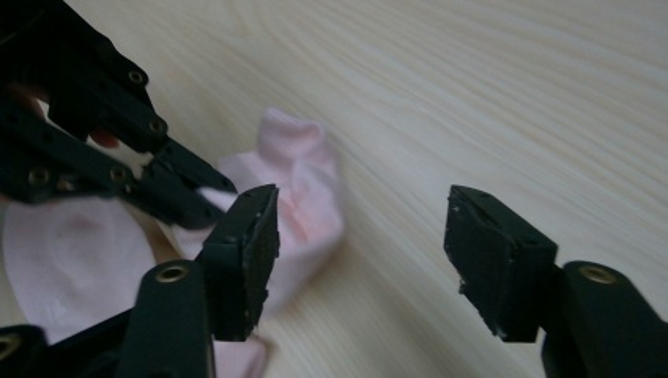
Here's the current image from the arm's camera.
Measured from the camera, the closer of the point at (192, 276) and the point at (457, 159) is the point at (192, 276).
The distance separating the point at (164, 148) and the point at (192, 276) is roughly 4.4 inches.
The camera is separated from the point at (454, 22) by 8.6 inches.
